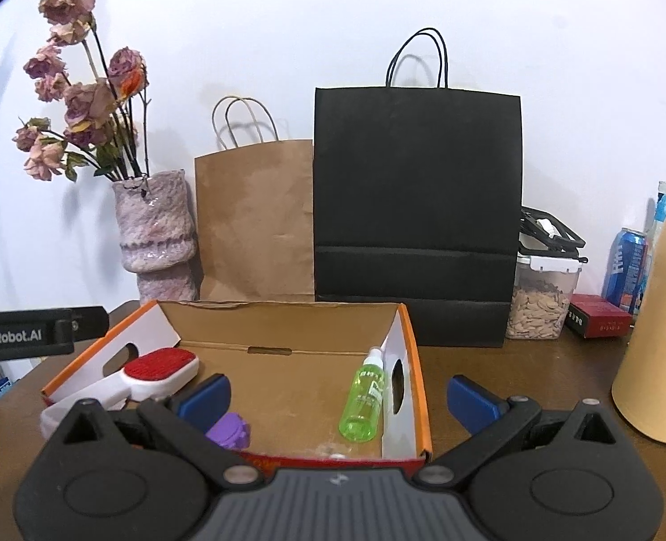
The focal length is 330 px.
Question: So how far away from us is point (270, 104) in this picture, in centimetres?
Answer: ~48.2 centimetres

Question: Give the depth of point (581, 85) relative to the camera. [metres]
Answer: ~0.374 metres

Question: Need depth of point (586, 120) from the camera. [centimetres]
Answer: ~39.3 centimetres

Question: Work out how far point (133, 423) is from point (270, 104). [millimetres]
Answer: ~516 millimetres

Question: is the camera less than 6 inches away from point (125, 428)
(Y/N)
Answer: Y

